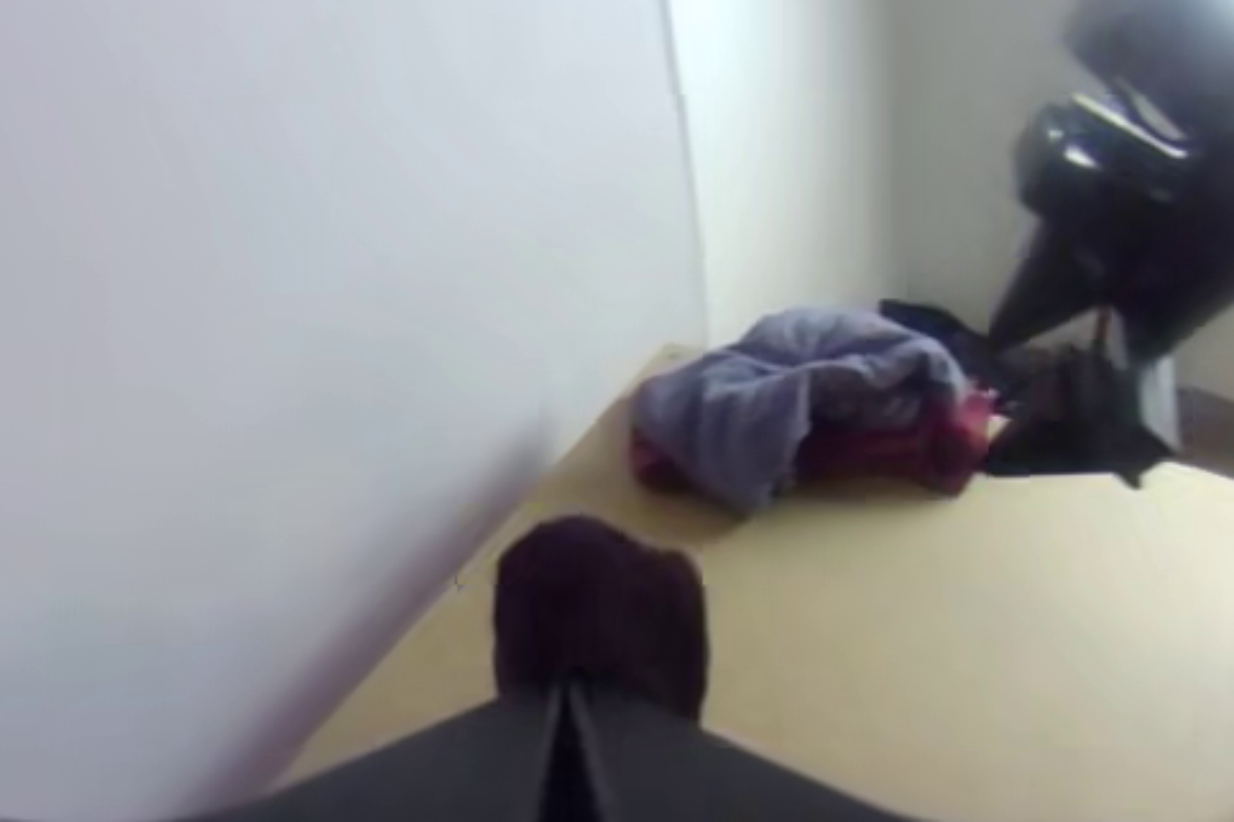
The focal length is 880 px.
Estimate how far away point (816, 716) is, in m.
0.54
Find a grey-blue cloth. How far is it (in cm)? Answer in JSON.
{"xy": [829, 363], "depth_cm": 64.9}
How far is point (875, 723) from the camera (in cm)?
52.7
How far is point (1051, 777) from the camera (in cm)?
46.4
